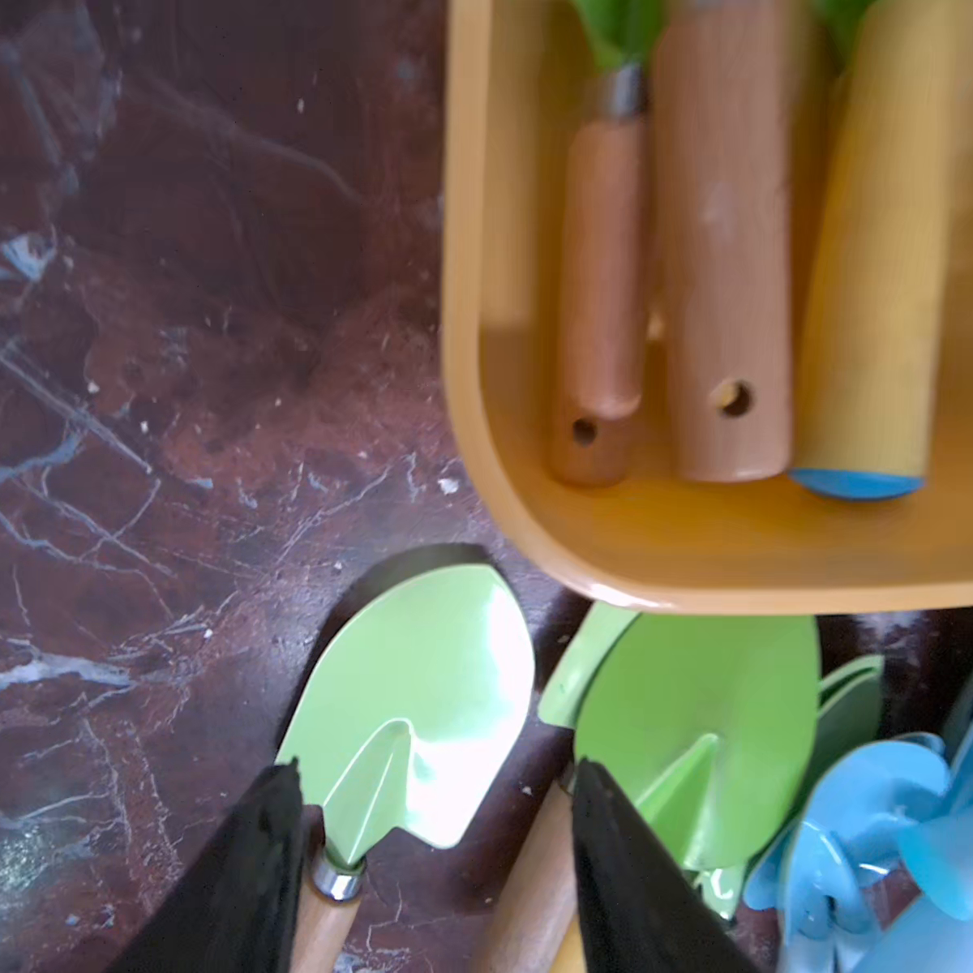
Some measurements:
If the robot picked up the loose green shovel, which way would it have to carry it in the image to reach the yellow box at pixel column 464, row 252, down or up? Up
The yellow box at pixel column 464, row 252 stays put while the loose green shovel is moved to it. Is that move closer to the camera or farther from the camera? Closer
